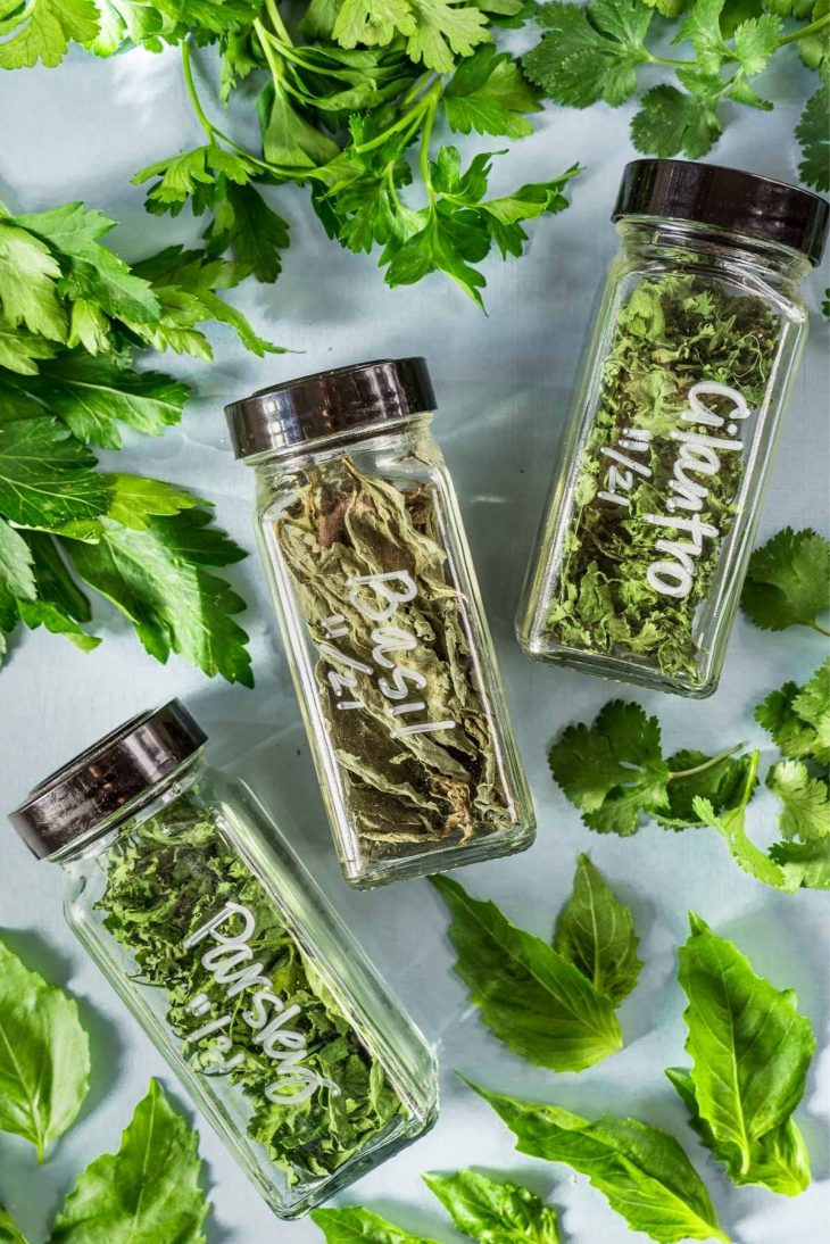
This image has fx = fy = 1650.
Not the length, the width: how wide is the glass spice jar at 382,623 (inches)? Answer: I'd estimate 1.7 in.
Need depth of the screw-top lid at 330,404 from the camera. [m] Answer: Around 0.338 m.
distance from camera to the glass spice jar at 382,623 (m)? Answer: Approximately 0.345 m.
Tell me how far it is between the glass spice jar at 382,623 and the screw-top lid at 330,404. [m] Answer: Best guess: 0.047 m.
